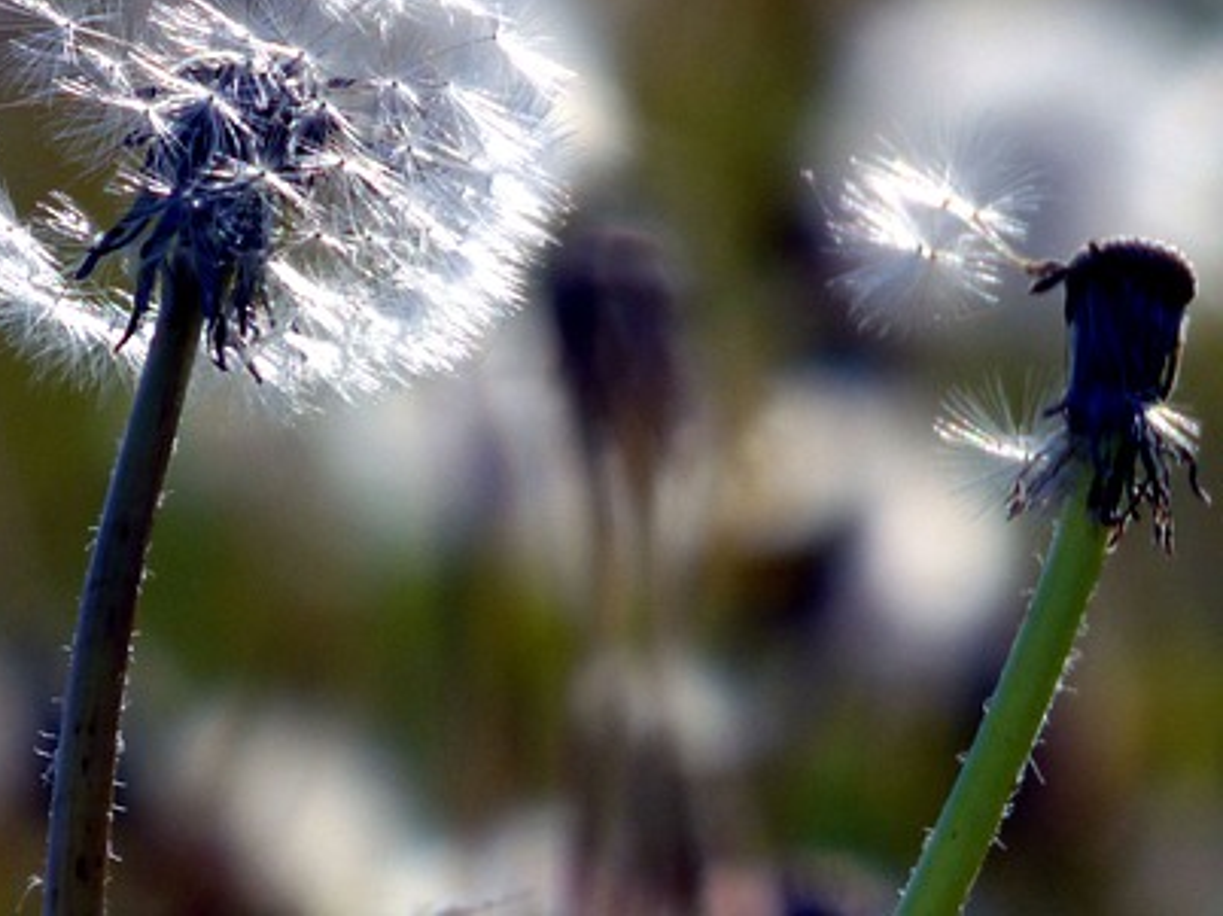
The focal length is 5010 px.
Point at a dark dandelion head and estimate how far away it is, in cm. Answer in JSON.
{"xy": [1124, 378], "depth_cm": 27.8}
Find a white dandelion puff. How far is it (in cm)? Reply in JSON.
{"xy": [263, 150], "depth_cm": 28.6}
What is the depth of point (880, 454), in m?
0.503
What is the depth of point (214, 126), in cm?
28.7
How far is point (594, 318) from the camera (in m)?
0.381
